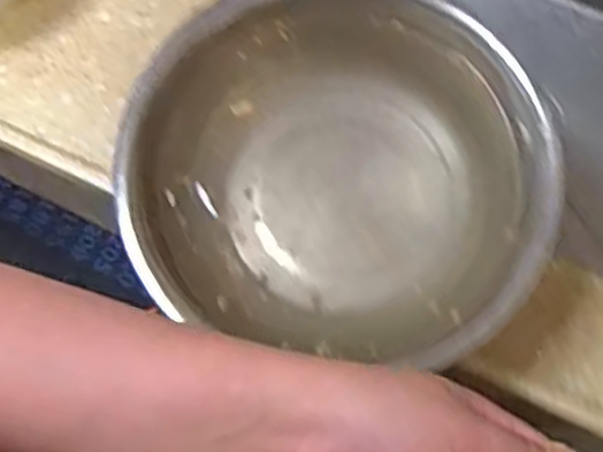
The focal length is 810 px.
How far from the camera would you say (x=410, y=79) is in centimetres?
61.7

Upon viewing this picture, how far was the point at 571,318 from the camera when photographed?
0.62m

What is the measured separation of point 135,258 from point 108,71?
0.21 metres

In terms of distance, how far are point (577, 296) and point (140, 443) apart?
0.38 m

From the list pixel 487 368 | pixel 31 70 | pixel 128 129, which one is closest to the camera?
pixel 128 129

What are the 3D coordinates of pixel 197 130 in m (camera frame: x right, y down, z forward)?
(-0.075, -0.069, 0.586)

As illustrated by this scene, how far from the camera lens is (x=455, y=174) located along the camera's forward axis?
610 mm

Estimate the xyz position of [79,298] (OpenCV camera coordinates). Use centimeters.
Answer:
(-10.6, 3.4, 39.8)

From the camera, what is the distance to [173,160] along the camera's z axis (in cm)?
57.6

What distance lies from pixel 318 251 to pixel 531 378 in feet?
0.61

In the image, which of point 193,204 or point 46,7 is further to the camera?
point 46,7

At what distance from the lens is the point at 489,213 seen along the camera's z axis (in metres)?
0.60

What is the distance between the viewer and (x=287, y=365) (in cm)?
38.2

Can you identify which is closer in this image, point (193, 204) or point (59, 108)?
point (193, 204)

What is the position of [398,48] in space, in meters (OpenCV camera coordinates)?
(0.074, -0.136, 0.611)

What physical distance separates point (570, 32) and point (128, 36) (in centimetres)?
50.5

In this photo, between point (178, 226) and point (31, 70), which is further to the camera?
point (31, 70)

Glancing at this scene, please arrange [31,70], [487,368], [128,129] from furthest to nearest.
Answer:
[31,70], [487,368], [128,129]

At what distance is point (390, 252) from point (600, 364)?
0.580 ft

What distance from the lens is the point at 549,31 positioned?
90.8 centimetres

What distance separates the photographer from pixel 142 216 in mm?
559

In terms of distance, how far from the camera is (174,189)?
574mm

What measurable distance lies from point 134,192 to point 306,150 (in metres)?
0.13
